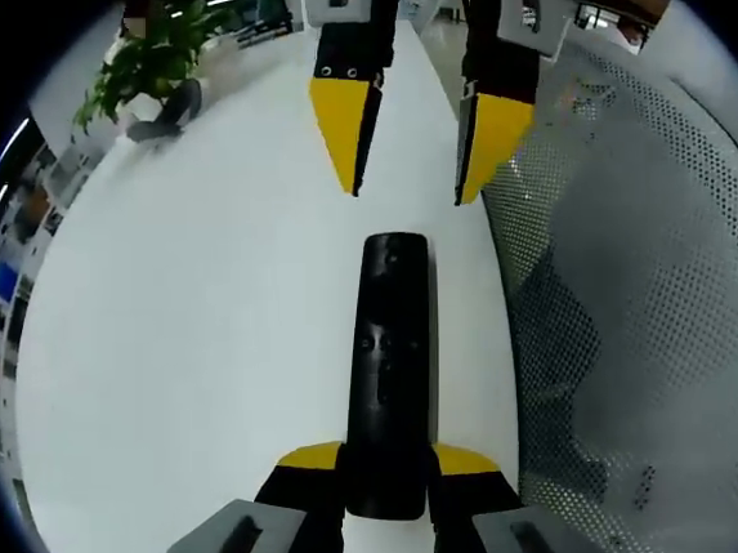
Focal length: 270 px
Input: What distance separates the point at x=457, y=358 from the camera, in inches? Just the number.
Output: 5.5
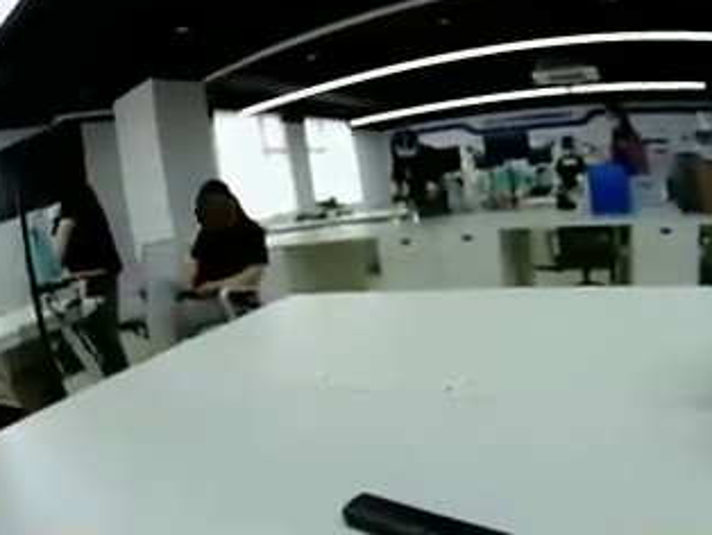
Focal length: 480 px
Input: What distance separates the point at x=184, y=277 from the camera, in inches? Just the number.
Output: 90.2
